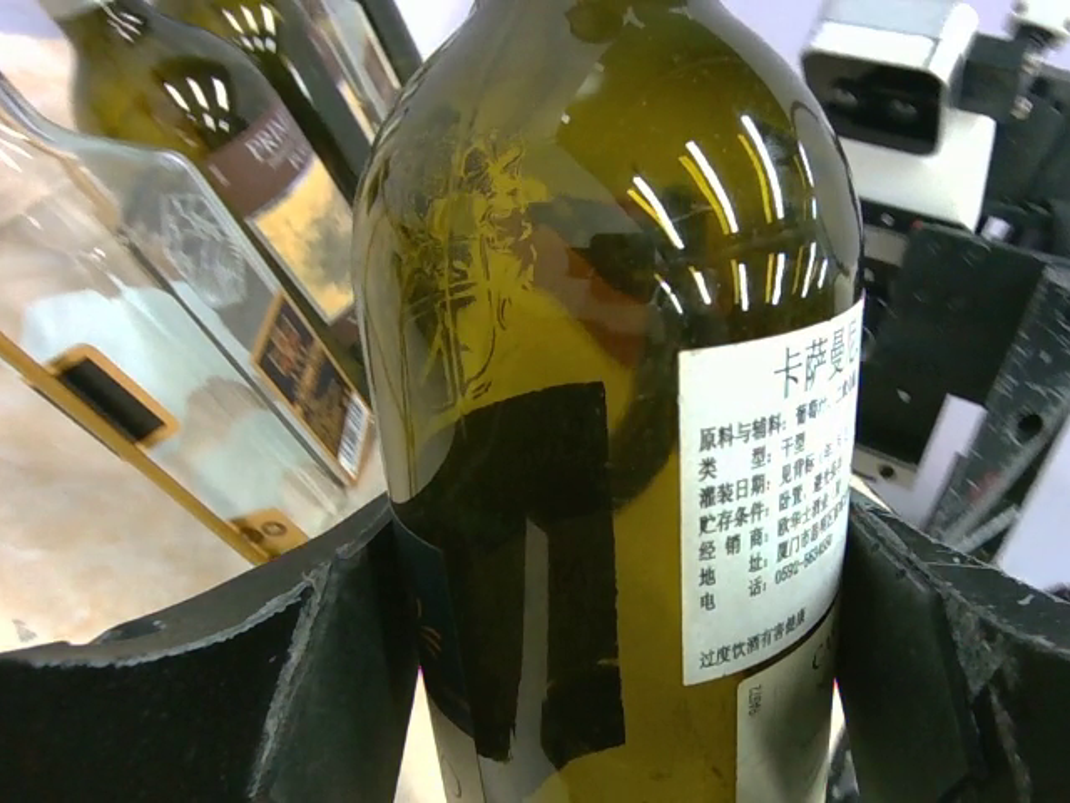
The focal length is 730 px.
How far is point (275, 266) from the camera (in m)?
0.306
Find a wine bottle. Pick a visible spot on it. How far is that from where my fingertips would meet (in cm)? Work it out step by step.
Where the fingertips would meet: pixel (627, 496), depth ≈ 14.9 cm
Wine bottle: pixel (96, 255), depth ≈ 20.7 cm
Ahead = object depth - fingertip depth = 20.7 - 14.9 = 5.8 cm
Right of the fingertips ≈ -15.4 cm
Down from the fingertips ≈ -6.2 cm
Straight-line distance = √(ahead² + right² + down²) = √(5.8² + (-15.4)² + (-6.2)²) = 17.6 cm
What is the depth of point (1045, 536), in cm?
72.1
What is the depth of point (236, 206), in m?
0.286
